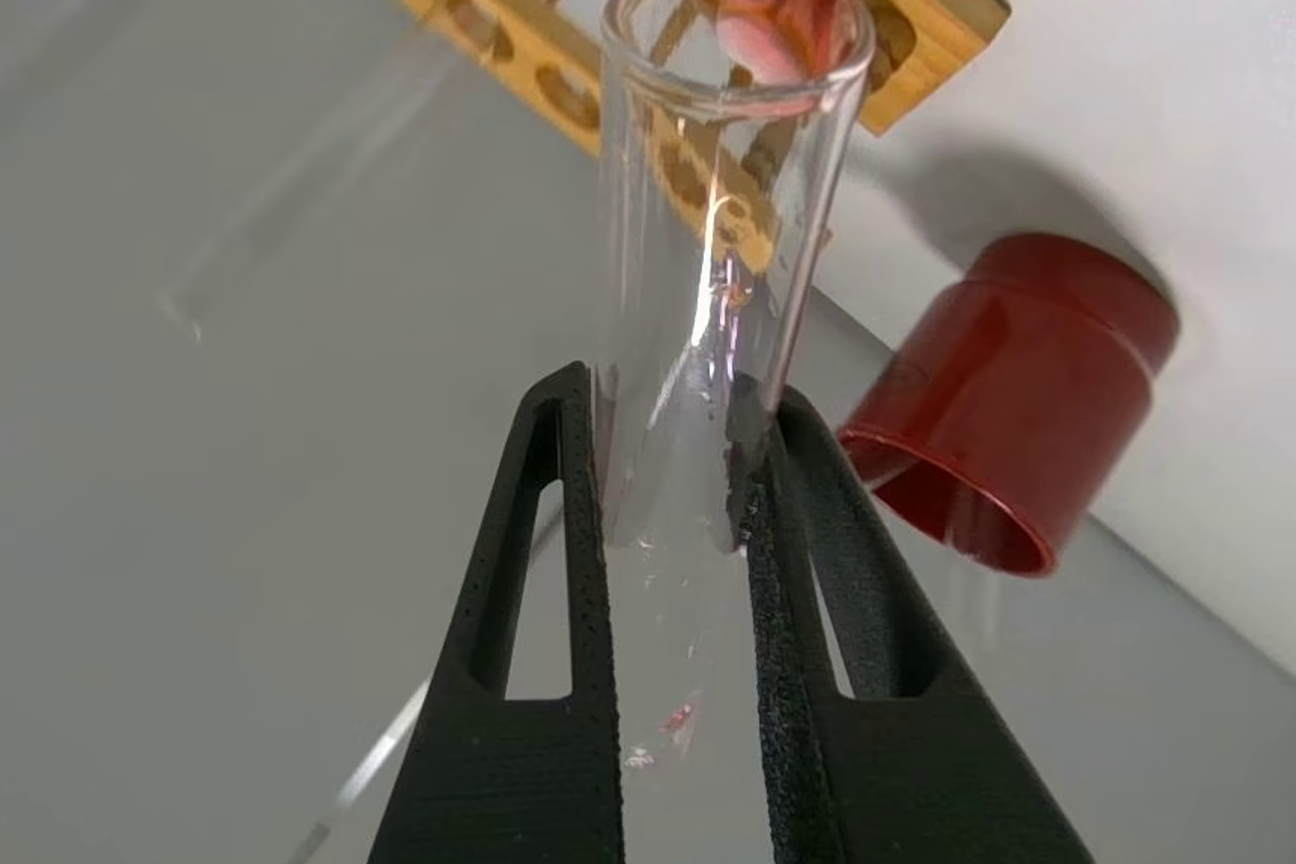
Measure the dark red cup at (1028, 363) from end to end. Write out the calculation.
Physical size ≈ 11.2 cm
Opposite edges: (927, 532), (1096, 250)
Apparent size = √((1096 − 927)² + (532 − 250)²) = 329 px
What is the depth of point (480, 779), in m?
0.076
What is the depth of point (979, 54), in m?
0.266
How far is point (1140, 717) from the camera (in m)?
0.487
